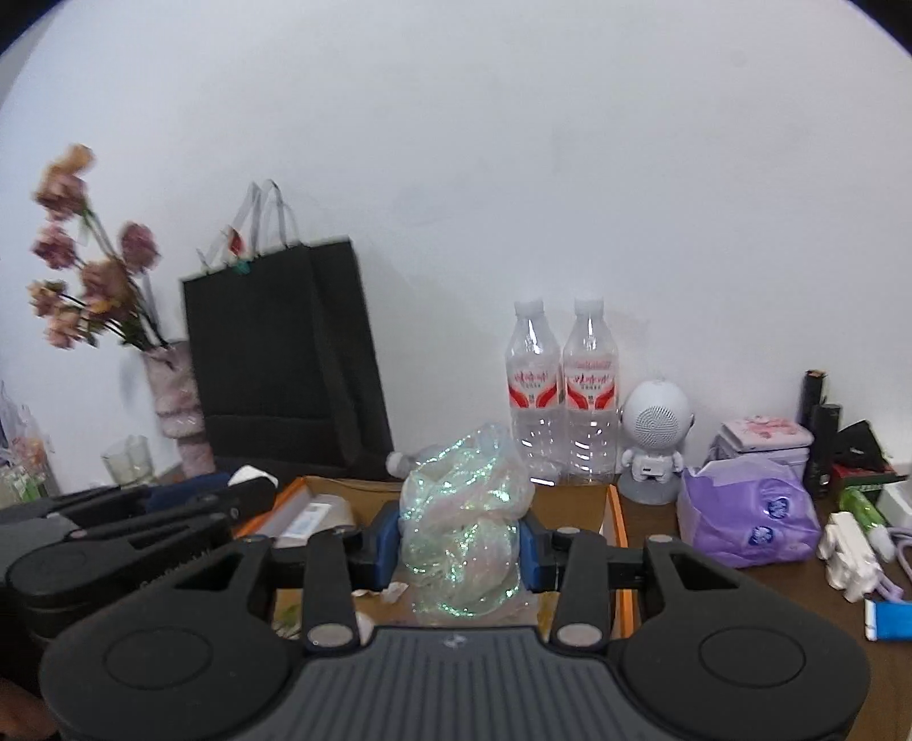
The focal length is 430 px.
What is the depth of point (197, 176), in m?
0.535
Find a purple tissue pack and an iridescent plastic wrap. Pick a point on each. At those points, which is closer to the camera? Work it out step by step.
Purple tissue pack: pixel (745, 511), depth: about 30.8 cm
Iridescent plastic wrap: pixel (463, 500), depth: about 11.9 cm
Comparison: 11.9 < 30.8
Closer: iridescent plastic wrap
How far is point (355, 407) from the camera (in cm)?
51.4
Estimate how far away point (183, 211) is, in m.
0.565
